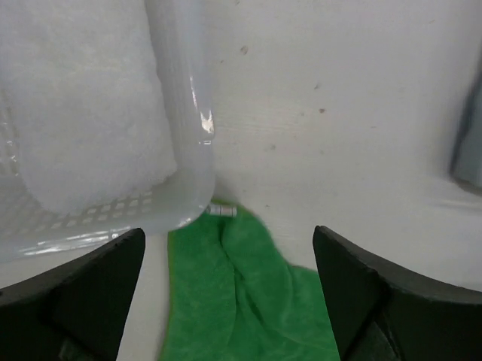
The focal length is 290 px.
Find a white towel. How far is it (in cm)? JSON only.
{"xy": [79, 80], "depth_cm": 18.0}
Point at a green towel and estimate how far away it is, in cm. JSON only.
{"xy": [245, 304], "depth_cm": 34.6}
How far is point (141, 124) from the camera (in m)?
0.196
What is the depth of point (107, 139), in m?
0.189
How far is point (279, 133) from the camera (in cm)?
32.3
